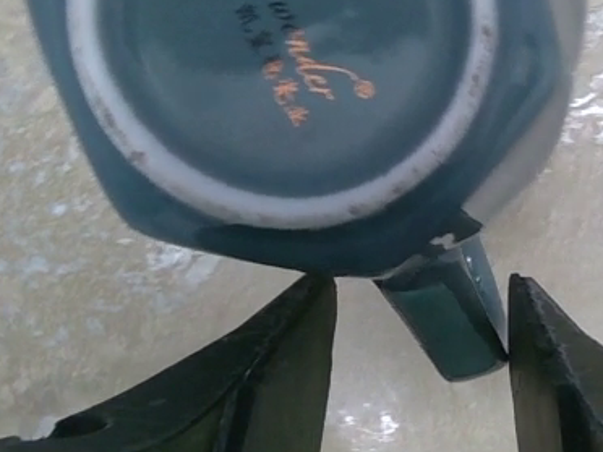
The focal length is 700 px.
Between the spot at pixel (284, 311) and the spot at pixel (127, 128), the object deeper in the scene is the spot at pixel (284, 311).
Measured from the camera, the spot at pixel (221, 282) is eight inches away.
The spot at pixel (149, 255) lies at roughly eight inches from the camera.
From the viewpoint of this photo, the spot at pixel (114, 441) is three inches away.
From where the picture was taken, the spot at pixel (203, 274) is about eight inches away.
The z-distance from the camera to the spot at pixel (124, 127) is three inches.
